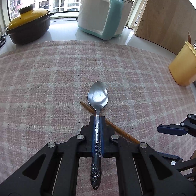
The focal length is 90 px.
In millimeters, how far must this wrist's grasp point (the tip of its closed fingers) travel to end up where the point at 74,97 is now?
54

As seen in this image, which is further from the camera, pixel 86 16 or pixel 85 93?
pixel 86 16

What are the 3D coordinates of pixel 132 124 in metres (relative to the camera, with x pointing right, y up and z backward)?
(0.061, -0.047, -0.152)

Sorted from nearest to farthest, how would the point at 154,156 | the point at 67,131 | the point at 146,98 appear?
the point at 154,156 → the point at 67,131 → the point at 146,98

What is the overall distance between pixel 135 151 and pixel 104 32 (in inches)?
9.64

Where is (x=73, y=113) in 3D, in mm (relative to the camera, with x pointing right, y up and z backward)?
(-38, -25, -141)

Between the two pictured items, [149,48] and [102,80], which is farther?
[149,48]

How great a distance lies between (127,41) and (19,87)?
1.137ft

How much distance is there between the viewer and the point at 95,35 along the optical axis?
0.809 ft

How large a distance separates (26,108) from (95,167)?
0.458 feet

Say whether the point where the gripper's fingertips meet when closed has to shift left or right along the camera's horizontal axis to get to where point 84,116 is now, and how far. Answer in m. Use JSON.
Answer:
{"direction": "left", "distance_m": 0.020}

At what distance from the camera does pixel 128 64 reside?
0.21 metres

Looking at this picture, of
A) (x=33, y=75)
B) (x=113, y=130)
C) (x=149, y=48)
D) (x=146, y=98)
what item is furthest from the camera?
(x=149, y=48)

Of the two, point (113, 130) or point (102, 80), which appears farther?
point (102, 80)

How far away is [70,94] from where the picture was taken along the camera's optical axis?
15.3 centimetres

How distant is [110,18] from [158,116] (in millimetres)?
244

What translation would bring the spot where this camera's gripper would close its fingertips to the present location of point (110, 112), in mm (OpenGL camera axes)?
(23, 7, -23)

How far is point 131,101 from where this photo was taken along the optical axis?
17.1cm

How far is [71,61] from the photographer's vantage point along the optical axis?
181mm

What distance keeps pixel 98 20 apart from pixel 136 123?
26.7 centimetres

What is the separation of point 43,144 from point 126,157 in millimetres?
120

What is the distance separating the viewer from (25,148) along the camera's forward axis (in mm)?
98

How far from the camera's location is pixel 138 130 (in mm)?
150

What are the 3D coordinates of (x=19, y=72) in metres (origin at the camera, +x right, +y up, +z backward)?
(-0.174, 0.055, -0.146)

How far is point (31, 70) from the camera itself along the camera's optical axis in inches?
6.08

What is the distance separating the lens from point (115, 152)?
0.07 m

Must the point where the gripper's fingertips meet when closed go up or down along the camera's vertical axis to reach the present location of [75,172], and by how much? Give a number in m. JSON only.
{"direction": "down", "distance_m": 0.019}
